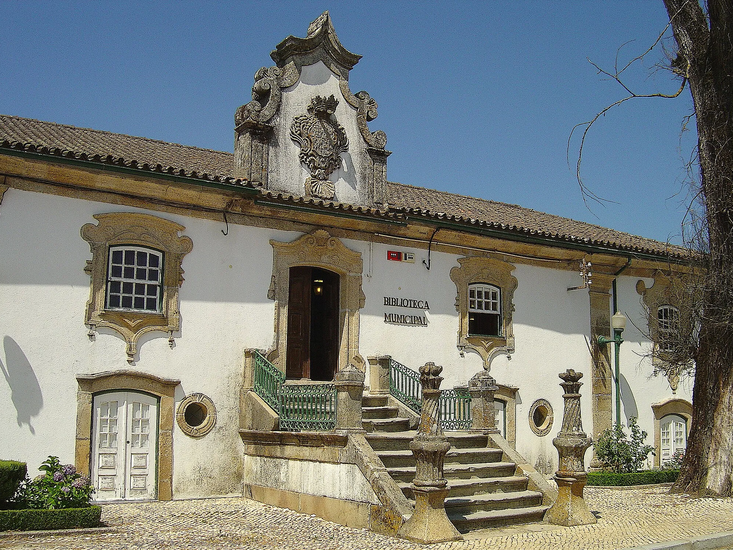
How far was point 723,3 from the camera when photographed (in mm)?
11397

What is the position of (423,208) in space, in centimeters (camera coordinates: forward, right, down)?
(1368, 103, -119)

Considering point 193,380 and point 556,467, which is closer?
point 193,380

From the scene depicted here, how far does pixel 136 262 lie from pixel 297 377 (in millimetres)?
3299

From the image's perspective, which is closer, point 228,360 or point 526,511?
point 526,511

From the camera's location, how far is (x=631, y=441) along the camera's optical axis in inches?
597

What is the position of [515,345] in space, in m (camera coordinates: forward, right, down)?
(14.32, 2.82, 1.34)

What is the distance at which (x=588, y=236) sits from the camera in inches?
659

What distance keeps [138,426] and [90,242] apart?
263 cm

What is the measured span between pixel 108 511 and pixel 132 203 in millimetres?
4210

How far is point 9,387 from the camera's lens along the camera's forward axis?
31.8 feet

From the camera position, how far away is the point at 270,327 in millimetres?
11852

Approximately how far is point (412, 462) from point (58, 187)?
19.7 ft

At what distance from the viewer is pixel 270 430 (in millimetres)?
10383

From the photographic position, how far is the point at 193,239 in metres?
11.4

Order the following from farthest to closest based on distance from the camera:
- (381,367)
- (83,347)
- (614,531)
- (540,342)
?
(540,342), (381,367), (83,347), (614,531)

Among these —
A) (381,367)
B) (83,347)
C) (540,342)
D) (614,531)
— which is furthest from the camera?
(540,342)

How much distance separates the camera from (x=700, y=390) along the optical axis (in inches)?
465

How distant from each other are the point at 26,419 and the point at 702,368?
32.3ft

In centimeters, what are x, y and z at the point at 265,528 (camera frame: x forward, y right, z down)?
(884, -118, 296)

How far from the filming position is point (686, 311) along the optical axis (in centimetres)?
1447

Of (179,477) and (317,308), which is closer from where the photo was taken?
(179,477)

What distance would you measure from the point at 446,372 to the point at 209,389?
439 cm
